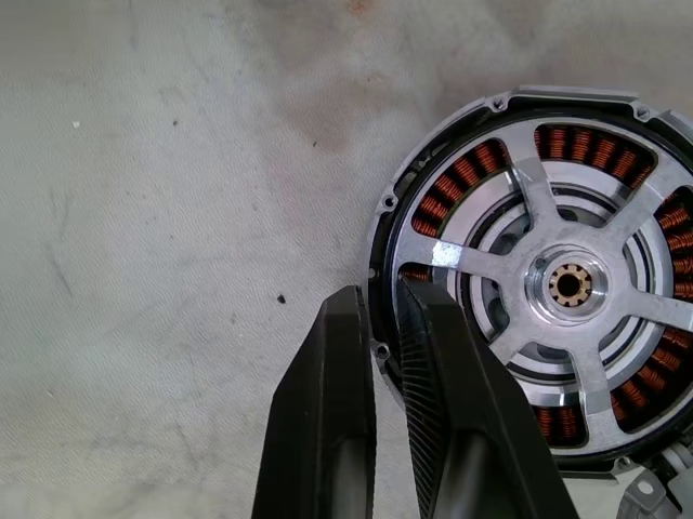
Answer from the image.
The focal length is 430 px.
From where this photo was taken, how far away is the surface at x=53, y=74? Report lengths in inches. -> About 5.8 inches from the camera.
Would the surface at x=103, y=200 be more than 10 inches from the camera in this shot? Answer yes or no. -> No
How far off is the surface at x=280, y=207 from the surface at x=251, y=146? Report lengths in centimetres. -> Roughly 2.3 centimetres in a straight line.
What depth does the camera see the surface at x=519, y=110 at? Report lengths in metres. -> The depth is 0.110 metres.
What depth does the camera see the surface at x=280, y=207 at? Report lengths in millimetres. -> The depth is 145 millimetres.
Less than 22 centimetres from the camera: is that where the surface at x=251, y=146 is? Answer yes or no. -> Yes
